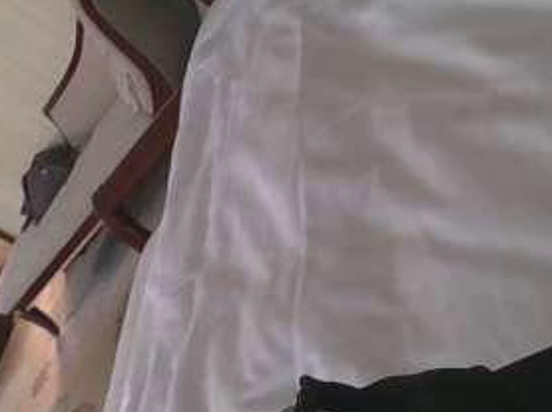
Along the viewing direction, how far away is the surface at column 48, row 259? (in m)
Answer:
3.67 meters, roughly.
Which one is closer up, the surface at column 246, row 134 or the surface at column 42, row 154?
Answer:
The surface at column 246, row 134 is in front.
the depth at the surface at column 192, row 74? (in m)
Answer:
1.43 meters from the camera.
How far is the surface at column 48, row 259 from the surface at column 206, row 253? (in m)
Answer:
The distance is about 2.93 meters.
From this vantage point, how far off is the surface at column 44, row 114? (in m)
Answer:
4.04 meters.
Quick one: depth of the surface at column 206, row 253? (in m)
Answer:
I'd estimate 0.92 meters.
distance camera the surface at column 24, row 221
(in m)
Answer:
It's about 4.13 meters away.
